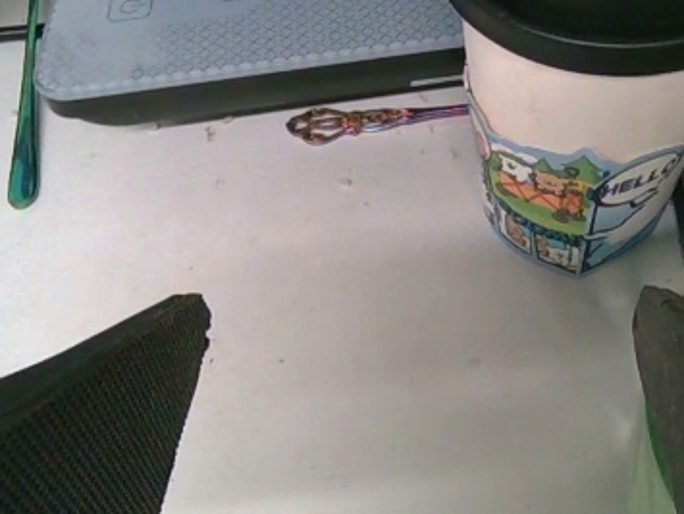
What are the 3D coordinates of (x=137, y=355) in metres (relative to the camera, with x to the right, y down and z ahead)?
(-0.031, 0.015, 0.122)

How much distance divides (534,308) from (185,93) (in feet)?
0.49

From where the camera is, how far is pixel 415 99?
0.32 meters

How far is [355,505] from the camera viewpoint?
22.7 centimetres

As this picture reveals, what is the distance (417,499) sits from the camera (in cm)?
22.6

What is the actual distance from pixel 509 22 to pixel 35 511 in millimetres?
143

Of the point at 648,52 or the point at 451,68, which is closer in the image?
the point at 648,52

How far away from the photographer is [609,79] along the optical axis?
0.587 ft

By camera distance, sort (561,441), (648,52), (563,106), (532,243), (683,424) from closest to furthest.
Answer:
(683,424) → (648,52) → (563,106) → (561,441) → (532,243)

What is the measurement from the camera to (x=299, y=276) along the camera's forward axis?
0.28 meters

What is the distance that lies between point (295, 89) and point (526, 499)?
0.547 ft

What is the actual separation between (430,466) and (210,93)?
155mm

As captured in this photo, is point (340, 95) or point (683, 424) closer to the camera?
point (683, 424)

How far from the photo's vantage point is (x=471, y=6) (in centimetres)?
18.6

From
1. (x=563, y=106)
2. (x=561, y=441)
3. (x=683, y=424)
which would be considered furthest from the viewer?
(x=561, y=441)

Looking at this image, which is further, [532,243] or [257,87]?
[257,87]

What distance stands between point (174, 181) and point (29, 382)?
214 mm

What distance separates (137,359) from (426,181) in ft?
0.62

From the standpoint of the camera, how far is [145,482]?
0.13 m

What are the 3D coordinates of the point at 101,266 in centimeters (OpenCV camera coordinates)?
(-8.8, 0.3, 29.0)

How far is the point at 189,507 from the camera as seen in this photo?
9.20 inches

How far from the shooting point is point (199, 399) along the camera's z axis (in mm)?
253

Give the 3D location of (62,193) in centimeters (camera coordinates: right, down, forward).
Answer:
(-11.1, -2.6, 31.4)
